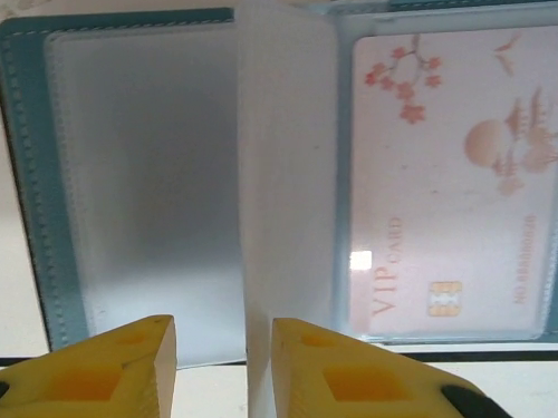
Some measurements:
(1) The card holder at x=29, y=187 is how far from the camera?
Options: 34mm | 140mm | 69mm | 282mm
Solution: 140mm
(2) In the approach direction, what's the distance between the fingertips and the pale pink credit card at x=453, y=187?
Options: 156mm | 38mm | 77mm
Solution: 38mm
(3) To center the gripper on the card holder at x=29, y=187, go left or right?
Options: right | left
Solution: left
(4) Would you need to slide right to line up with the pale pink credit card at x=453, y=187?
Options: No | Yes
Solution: Yes
